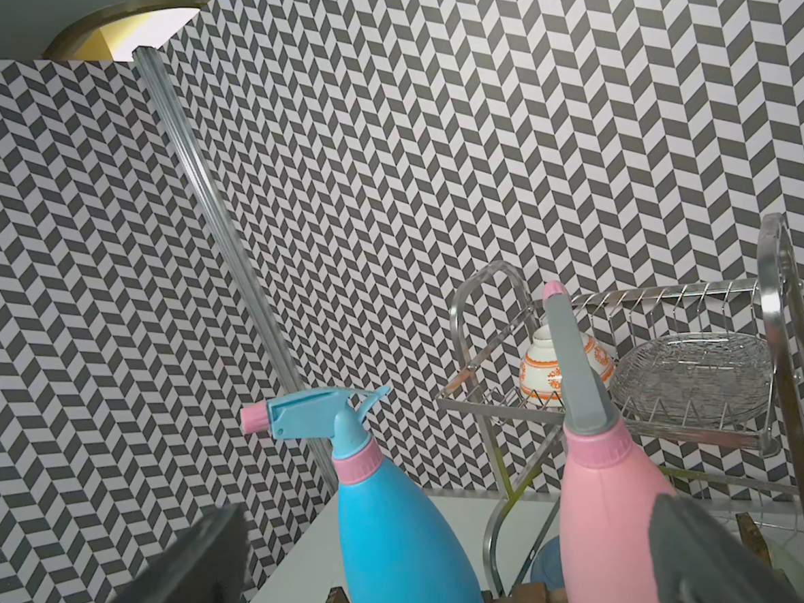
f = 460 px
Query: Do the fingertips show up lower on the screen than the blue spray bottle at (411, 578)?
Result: no
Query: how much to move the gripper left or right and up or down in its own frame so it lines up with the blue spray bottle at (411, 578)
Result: left: 0.3cm, down: 20.2cm
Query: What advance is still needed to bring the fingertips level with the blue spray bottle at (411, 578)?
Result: 10.6cm
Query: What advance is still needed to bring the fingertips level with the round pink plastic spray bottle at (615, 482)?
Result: 8.5cm
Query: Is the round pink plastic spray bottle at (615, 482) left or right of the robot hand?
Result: right
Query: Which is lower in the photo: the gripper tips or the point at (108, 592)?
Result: the point at (108, 592)
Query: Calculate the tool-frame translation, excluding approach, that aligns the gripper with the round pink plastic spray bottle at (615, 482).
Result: right: 9.1cm, down: 9.5cm
